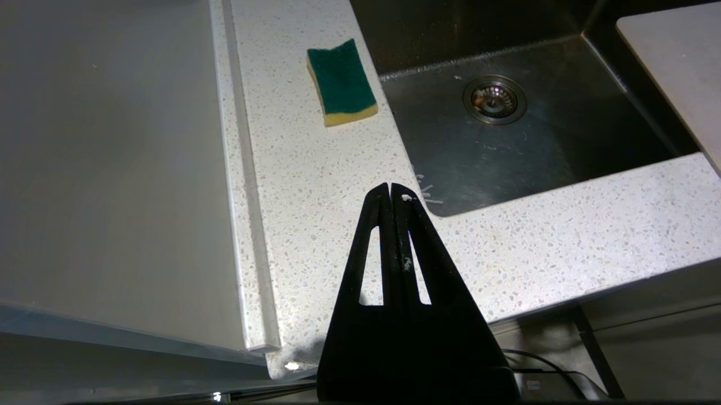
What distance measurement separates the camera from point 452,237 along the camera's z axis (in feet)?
1.120

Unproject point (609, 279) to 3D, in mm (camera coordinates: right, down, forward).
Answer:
(216, 63, 318)

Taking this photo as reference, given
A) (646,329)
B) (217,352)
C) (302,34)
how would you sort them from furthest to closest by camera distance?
(646,329) → (302,34) → (217,352)

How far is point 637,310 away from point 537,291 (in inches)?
27.15

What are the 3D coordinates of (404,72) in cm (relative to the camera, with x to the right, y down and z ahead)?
(8.5, -27.6, 74.0)

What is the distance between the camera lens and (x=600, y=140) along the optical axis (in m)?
0.634

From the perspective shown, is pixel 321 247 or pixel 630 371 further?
pixel 630 371

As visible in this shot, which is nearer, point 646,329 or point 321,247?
point 321,247

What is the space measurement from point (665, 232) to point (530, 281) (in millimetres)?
138

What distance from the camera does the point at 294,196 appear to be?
35.7 centimetres

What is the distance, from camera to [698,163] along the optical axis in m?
0.362

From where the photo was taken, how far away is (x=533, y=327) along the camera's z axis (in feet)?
3.213

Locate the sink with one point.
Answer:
(507, 135)

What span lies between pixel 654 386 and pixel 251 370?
94.6 cm

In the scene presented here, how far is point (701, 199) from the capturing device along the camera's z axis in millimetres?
345

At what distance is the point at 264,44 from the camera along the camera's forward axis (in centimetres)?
46.3

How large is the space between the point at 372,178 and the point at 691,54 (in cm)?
40.6

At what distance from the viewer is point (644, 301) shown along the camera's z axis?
78.3cm
